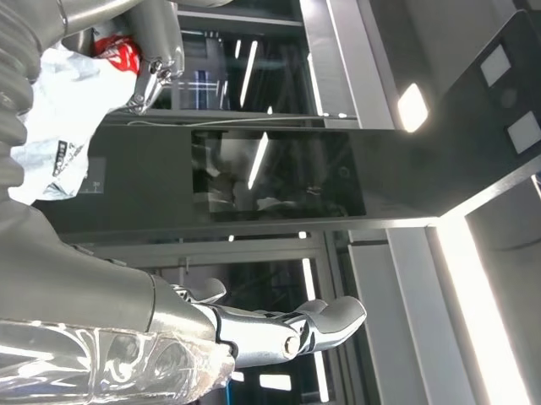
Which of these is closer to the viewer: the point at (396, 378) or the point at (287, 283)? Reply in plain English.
The point at (396, 378) is the nearer one.
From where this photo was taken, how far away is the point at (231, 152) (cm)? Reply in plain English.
The point at (231, 152) sits about 52.5 cm away.
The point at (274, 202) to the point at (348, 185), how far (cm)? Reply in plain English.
About 11.4 cm apart.
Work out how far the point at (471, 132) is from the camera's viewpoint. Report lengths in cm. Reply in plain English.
It's 47.1 cm away.
